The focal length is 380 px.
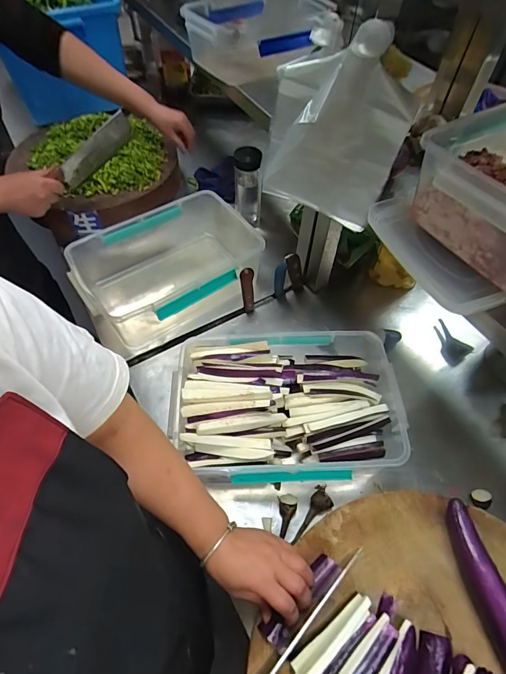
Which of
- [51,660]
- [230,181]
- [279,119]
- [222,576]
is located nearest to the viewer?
[51,660]

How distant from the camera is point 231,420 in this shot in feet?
2.02

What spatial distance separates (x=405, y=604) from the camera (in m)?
0.51

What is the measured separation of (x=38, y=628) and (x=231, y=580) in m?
0.33

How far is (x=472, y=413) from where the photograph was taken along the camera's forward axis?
0.76m

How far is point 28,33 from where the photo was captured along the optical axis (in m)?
0.82

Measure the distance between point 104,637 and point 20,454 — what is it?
113 mm

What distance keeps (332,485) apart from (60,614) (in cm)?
55.2

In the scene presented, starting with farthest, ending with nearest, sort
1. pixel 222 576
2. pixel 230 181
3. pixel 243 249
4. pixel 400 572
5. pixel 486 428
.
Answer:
pixel 230 181 → pixel 243 249 → pixel 486 428 → pixel 400 572 → pixel 222 576

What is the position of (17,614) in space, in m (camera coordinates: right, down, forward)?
(-0.112, 0.132, 0.180)

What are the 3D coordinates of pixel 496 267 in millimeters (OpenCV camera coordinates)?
(305, -86, 474)

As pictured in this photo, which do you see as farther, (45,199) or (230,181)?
(230,181)

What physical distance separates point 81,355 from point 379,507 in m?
0.48

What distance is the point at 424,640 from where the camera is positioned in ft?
1.57

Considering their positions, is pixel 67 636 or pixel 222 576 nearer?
pixel 67 636

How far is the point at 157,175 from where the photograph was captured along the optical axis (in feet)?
3.28

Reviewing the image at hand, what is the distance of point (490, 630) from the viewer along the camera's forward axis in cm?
47.6

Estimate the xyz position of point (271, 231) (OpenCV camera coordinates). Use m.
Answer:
(0.051, -0.296, 1.063)

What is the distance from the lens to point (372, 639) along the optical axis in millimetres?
469

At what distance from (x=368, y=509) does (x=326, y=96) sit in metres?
0.60

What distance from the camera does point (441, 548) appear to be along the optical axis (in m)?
0.55

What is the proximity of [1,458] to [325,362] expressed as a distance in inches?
23.29

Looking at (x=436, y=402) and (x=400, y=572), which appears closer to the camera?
(x=400, y=572)
